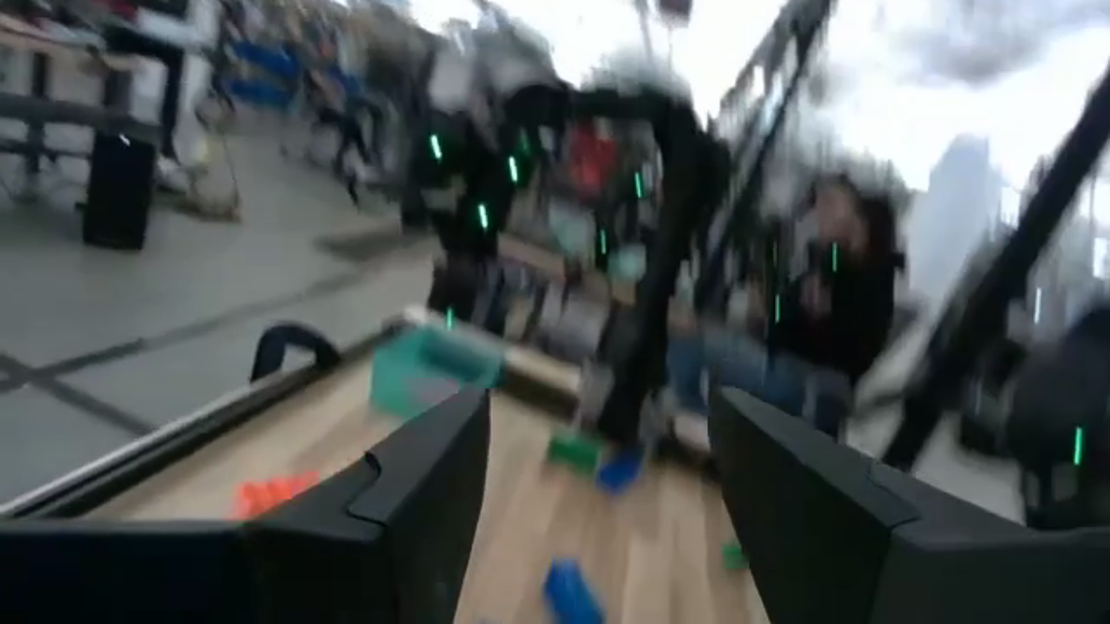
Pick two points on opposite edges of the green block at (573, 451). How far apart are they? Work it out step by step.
Actual size ≈ 6.9 cm
Endpoints: (548, 443), (599, 460)
Apparent size = √((599 − 548)² + (460 − 443)²) = 54 px
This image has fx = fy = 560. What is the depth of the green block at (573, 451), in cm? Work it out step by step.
Depth = focal length × actual size ÷ apparent size = 560 × 6.9 ÷ 54 = 71.6 cm
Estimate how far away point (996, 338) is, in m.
0.660
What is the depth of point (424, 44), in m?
4.871
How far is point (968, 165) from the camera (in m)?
3.977
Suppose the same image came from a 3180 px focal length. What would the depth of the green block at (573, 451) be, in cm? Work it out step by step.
Depth = focal length × actual size ÷ apparent size = 3180 × 6.9 ÷ 54 = 406.3 cm
